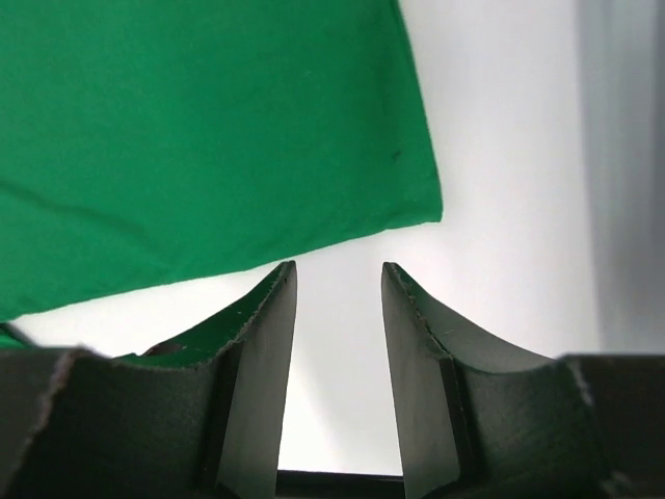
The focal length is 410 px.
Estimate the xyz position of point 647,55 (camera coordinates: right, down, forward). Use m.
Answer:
(0.145, -0.092, 0.188)

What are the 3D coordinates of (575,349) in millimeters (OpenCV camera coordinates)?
(146, 60, 247)

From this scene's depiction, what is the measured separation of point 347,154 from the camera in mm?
232

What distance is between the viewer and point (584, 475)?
3.2 cm

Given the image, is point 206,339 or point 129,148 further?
point 129,148

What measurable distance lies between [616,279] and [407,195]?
0.13m

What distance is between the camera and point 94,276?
0.30 metres

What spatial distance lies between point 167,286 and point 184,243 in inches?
1.57

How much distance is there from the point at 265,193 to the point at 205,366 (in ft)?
0.65

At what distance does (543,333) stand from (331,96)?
0.620 feet

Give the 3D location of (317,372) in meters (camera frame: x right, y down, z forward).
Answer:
(-0.014, 0.086, 0.292)

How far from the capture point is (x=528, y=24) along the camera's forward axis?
0.19 meters

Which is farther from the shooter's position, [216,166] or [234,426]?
[216,166]

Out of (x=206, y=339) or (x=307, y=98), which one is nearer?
(x=206, y=339)

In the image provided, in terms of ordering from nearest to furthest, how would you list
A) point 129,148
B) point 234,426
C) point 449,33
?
point 234,426, point 449,33, point 129,148

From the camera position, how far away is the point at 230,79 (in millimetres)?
230

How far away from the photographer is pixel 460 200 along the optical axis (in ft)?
0.75

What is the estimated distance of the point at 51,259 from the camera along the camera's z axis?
0.30 meters

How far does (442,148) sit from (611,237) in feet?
0.34

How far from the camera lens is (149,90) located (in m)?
0.24

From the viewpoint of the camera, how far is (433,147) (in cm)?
22.2

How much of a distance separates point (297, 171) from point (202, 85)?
73 millimetres

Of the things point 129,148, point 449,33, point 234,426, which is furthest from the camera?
point 129,148
